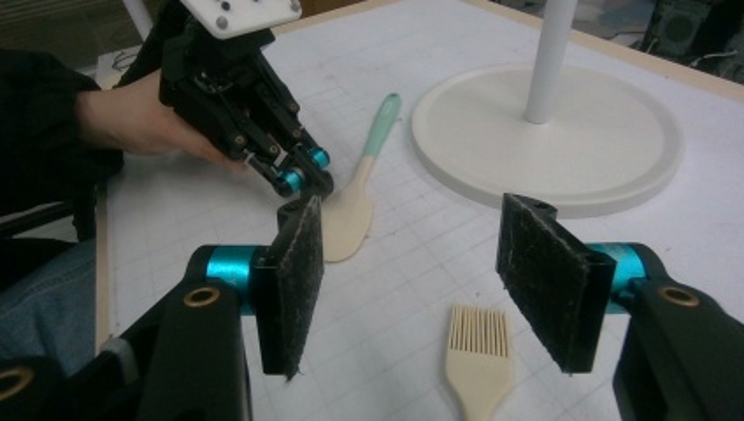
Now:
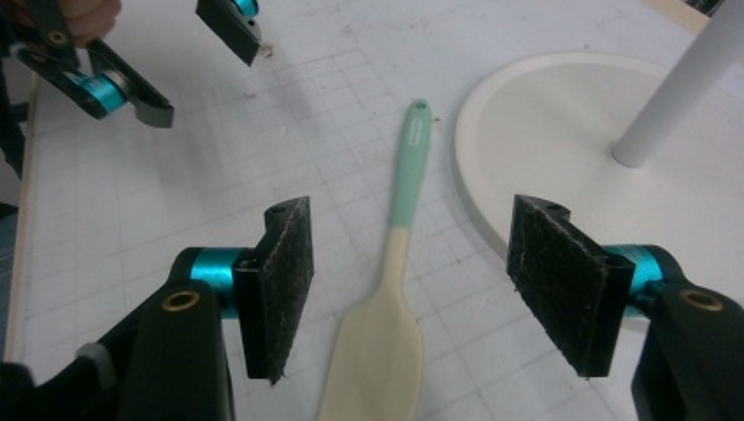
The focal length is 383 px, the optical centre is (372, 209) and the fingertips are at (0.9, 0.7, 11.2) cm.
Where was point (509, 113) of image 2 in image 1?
[450, 106]
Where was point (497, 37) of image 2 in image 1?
[440, 66]
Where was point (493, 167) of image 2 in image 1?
[442, 138]
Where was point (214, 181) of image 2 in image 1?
[241, 188]
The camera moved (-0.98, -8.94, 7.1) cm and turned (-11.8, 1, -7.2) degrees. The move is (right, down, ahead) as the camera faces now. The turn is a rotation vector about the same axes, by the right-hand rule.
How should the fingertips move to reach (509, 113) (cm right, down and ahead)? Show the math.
Same point in image 1: (450, 106)
Lens distortion: small
With the camera's turn undone = (450, 106) rotated by (11.8, -1, 7.2) degrees = (467, 27)
Shift in y = 27 - 113 = -86 px
Pixels from centre = 27 - 209 = -182 px
Depth = (focal length * move down - pixels from centre * move ahead) / shift = (383 * (-8.94) - (-182) * 7.1) / (-86) = (-3424.02 - (-1292.2)) / (-86) = -2131.82 / (-86) = 24.8 cm
Right of the camera = (x - centre x) * depth / focal length = (509 - 372) * 24.8 / 383 = 8.9 cm
Down from the camera = (y - centre y) * depth / focal length = (113 - 209) * 24.8 / 383 = -6.2 cm
Offset = (right, down, depth) - fingertips = (8.9, -6.2, 24.8) - (0.9, 0.7, 11.2) = (8.0, -6.9, 13.6) cm
Between the fingers? no
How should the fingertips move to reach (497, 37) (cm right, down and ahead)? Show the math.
Same point in image 1: (440, 66)
Lens distortion: small
With the camera's turn undone = (440, 66) rotated by (11.8, -1, 7.2) degrees = (464, -21)
Shift in y = -21 - 37 = -58 px
Pixels from centre = -21 - 209 = -230 px
Depth = (focal length * move down - pixels from centre * move ahead) / shift = (383 * (-8.94) - (-230) * 7.1) / (-58) = (-3424.02 - (-1633)) / (-58) = -1791.02 / (-58) = 30.9 cm
Right of the camera ~ 10.2 cm
Down from the camera ~ -14.0 cm
Offset = (right, down, depth) - fingertips = (10.2, -14.0, 30.9) - (0.9, 0.7, 11.2) = (9.3, -14.7, 19.7) cm
Between the fingers? no
